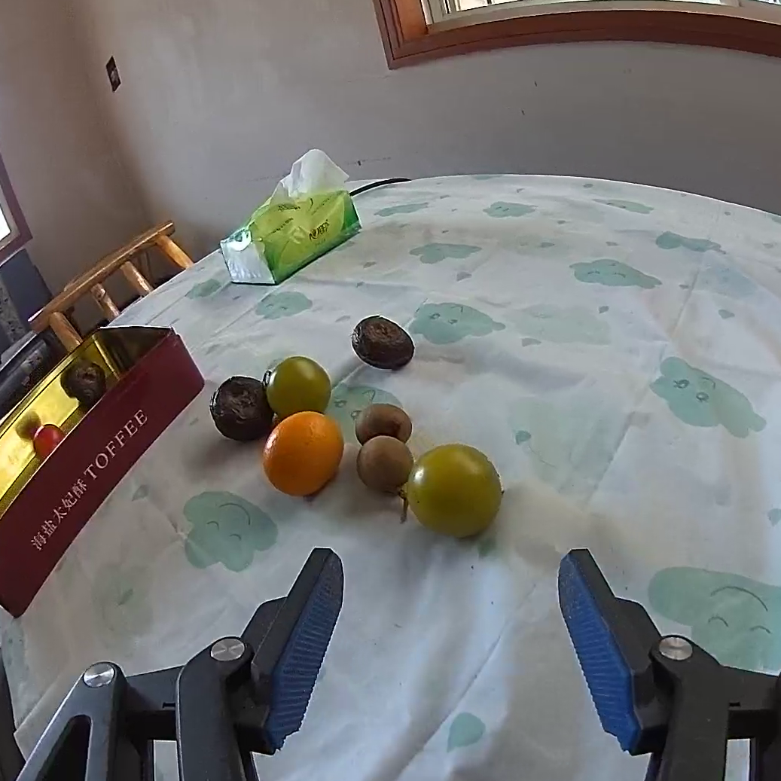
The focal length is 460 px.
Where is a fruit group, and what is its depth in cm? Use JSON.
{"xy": [303, 449], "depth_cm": 20.1}
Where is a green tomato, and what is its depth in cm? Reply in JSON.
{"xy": [454, 490], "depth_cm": 16.8}
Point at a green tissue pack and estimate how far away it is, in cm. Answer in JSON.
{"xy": [308, 215], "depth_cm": 43.1}
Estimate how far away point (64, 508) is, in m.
0.21
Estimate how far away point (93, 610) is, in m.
0.18
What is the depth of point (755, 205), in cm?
62.9
